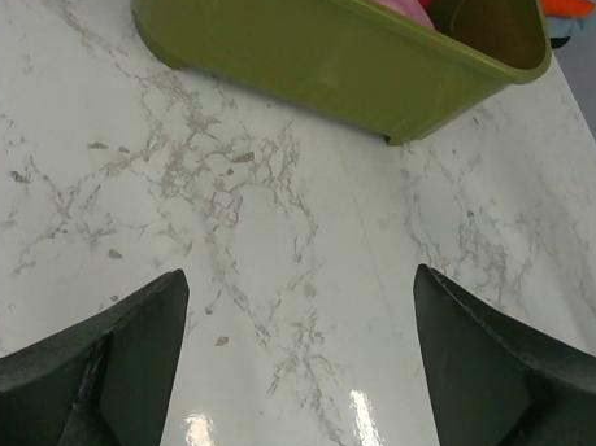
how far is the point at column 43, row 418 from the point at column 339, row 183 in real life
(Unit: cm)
45.5

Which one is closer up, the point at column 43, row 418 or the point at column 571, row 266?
point at column 43, row 418

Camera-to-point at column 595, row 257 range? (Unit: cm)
68.0

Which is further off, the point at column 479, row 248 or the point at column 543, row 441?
point at column 479, row 248

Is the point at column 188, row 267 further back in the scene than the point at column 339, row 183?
no

